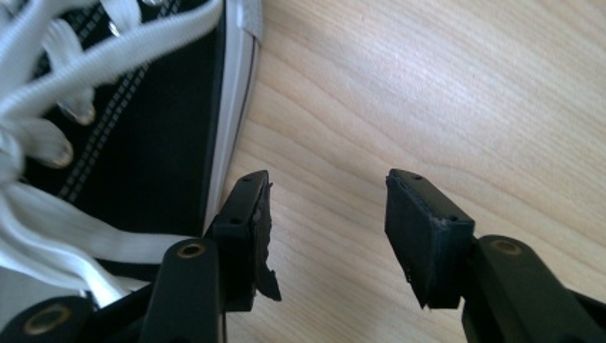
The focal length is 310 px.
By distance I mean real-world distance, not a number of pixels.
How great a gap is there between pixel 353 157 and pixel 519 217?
8.1 cm

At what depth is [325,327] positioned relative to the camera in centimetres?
14.9

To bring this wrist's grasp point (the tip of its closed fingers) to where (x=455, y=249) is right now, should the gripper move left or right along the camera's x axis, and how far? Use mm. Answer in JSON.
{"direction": "right", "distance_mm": 26}

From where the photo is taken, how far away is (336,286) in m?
0.148

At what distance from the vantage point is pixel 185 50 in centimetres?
10.8

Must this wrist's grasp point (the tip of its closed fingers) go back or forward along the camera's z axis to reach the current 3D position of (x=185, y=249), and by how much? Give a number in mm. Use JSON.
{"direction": "back", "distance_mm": 43}

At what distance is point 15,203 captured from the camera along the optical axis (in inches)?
2.44

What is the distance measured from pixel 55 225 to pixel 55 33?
0.170ft

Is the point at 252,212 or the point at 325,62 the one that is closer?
the point at 252,212

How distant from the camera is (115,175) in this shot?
0.094m

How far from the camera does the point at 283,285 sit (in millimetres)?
149

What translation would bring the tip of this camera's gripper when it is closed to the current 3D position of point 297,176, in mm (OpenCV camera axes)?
(-11, -4, 35)

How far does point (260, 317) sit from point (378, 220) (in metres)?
0.073

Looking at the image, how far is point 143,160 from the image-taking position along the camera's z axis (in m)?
0.102

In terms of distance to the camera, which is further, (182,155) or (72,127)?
(182,155)

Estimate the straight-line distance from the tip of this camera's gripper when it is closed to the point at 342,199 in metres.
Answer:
0.036

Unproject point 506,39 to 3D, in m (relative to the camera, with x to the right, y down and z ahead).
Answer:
(0.093, -0.060, 0.141)

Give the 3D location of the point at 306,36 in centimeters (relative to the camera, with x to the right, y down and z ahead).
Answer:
(0.2, -6.4, 14.6)

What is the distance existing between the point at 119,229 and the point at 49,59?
4.9 centimetres

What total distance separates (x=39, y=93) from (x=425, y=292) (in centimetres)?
9.9

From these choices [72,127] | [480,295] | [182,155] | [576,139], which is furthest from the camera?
[576,139]

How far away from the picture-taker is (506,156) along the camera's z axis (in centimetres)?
14.2

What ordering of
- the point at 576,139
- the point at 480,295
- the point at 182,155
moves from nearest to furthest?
the point at 480,295, the point at 182,155, the point at 576,139

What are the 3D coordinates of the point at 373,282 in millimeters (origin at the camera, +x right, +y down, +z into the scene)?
(34, 53, 147)

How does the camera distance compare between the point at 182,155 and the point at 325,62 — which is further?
the point at 325,62

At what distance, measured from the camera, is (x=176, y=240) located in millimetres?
102

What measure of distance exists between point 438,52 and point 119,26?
12.9 cm
